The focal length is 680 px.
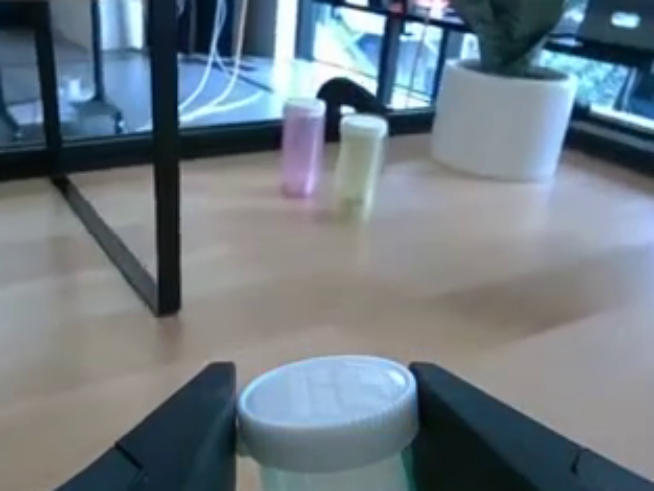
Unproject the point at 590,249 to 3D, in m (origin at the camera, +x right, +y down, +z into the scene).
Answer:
(0.156, 0.003, 0.425)

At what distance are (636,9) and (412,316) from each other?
6.089ft

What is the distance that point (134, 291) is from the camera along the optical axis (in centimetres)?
32.1

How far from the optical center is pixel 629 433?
0.864 feet

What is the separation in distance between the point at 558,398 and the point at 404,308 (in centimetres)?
8.4

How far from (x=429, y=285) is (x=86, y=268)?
0.581 feet

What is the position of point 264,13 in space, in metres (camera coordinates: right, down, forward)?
(-0.425, -1.515, 4.493)

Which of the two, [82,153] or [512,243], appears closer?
[512,243]

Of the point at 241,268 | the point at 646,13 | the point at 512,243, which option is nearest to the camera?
the point at 241,268

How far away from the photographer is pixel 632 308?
0.36 metres

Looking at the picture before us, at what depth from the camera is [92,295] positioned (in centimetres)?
31.2

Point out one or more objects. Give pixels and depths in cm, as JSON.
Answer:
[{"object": "black upright post", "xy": [166, 109], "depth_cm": 26.0}]

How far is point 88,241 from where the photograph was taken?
0.36m

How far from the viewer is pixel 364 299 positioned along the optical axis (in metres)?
0.34

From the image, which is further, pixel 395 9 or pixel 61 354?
pixel 395 9

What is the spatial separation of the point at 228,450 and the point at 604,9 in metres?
2.11

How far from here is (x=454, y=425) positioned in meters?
0.08

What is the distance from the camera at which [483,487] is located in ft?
0.23
